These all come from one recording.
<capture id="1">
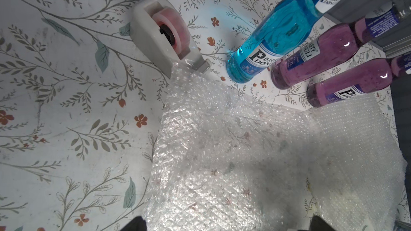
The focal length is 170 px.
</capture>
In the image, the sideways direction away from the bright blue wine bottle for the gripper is left.
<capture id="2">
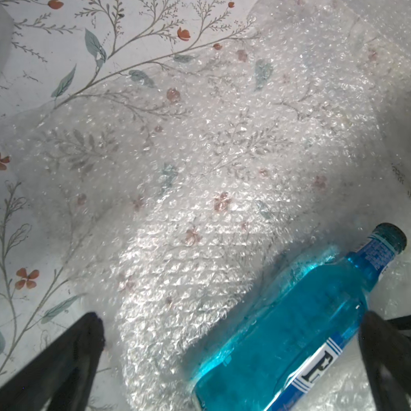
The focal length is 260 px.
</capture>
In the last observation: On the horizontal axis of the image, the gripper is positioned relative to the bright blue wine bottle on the left.
